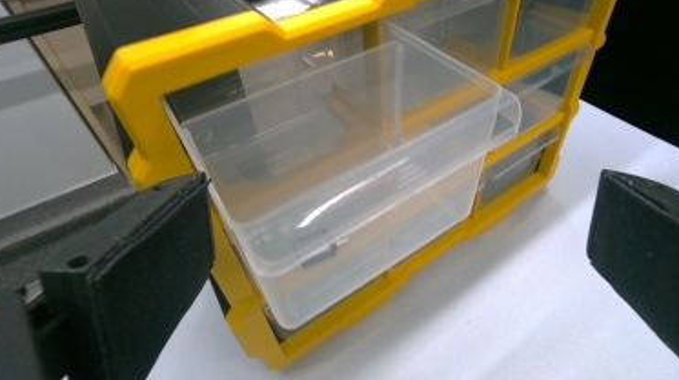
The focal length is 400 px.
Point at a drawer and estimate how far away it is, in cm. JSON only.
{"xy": [355, 170], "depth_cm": 12.8}
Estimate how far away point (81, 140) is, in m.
1.239
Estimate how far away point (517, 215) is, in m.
0.475
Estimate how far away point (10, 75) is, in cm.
105.1
